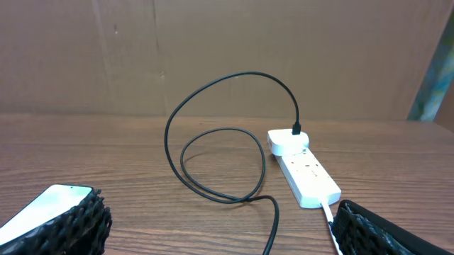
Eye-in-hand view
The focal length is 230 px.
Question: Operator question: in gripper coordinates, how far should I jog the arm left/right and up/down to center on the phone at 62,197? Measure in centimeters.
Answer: Left 24.6 centimeters / down 16.8 centimeters

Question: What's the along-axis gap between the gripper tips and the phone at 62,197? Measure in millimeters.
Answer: Approximately 194 millimeters

